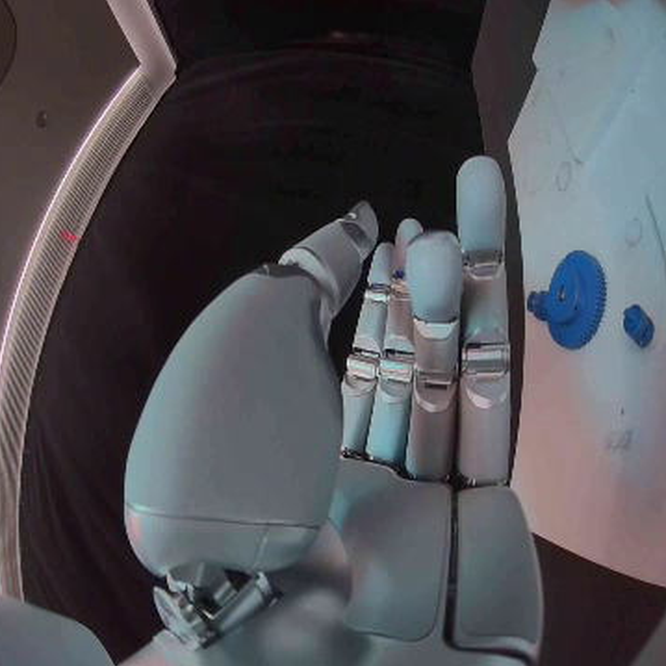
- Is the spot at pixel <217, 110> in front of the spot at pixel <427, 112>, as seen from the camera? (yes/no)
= No
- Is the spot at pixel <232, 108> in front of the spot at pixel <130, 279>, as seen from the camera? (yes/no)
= No
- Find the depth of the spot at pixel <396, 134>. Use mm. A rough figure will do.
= 725
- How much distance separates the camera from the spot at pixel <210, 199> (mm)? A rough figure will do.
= 763
